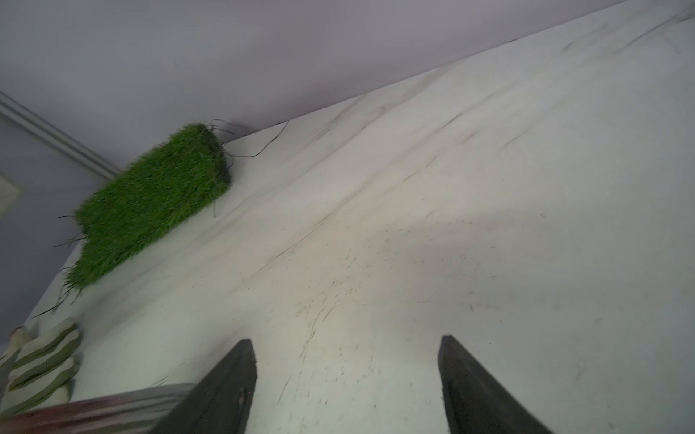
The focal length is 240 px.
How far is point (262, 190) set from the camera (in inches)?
15.27

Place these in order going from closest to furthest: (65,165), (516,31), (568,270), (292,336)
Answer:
1. (568,270)
2. (292,336)
3. (516,31)
4. (65,165)

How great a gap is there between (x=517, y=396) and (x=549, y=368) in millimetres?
27

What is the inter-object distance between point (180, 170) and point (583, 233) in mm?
539

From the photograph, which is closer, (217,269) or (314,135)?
(217,269)

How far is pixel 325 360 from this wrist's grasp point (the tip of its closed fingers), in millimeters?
143

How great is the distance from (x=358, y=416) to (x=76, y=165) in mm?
827

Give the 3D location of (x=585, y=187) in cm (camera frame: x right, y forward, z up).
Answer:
(20.6, 20.6, 2.0)

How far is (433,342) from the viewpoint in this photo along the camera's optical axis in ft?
0.632

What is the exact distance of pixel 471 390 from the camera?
0.071m

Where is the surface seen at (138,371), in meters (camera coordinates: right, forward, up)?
(-0.250, 0.297, -0.181)

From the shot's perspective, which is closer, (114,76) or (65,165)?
(114,76)

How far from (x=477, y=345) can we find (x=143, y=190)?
554 mm

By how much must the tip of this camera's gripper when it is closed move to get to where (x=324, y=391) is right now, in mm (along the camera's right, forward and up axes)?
(-16, 110, -90)

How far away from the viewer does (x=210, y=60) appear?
1.372 ft

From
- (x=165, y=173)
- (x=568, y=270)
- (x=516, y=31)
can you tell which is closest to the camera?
(x=568, y=270)

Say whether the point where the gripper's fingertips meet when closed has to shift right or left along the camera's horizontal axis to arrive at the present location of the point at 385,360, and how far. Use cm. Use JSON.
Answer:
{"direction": "right", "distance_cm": 3.4}

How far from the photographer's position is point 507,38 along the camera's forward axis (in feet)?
1.163

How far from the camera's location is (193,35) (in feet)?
1.275

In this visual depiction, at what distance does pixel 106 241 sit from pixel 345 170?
1.503 ft

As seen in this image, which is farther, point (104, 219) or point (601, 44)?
point (104, 219)

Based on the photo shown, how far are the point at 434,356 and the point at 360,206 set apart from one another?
0.161 m

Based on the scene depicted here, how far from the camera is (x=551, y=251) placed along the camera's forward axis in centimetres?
19.3

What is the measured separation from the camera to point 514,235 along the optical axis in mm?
209

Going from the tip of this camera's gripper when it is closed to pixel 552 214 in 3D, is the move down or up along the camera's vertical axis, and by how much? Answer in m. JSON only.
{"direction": "up", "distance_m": 0.050}

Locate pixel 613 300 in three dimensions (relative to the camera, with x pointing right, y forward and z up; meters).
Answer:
(0.183, 0.164, -0.055)

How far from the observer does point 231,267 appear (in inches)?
12.84
